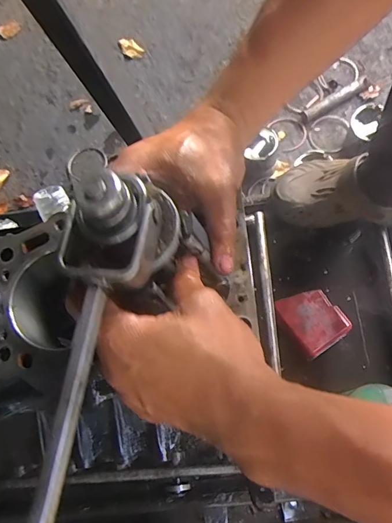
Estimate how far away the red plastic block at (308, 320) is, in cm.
83.3
